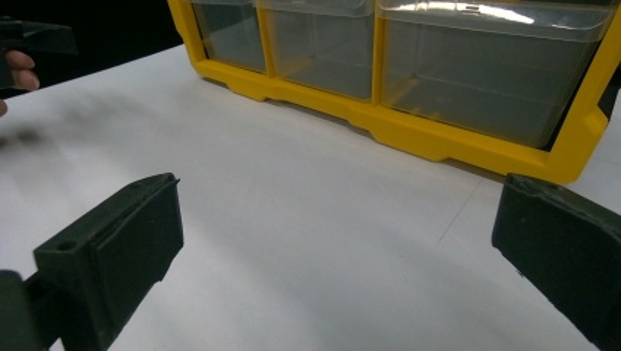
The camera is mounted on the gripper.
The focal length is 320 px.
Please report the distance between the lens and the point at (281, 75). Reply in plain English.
Along the camera's viewing axis, the point at (281, 75) is 0.307 m out.
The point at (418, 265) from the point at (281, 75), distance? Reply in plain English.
The point at (281, 75) lies at a distance from the point at (418, 265) of about 0.218 m.
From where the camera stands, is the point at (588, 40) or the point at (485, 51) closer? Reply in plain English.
Of the point at (485, 51) and the point at (588, 40), the one nearer the lens is the point at (588, 40).
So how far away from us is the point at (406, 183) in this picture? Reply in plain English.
The distance between the camera and the point at (406, 183) comes out to 0.217 m.
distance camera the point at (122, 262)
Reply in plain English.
The image puts the point at (122, 262) at a depth of 0.064 m.
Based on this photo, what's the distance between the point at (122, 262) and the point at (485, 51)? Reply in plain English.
The distance of the point at (122, 262) from the point at (485, 51) is about 0.197 m.
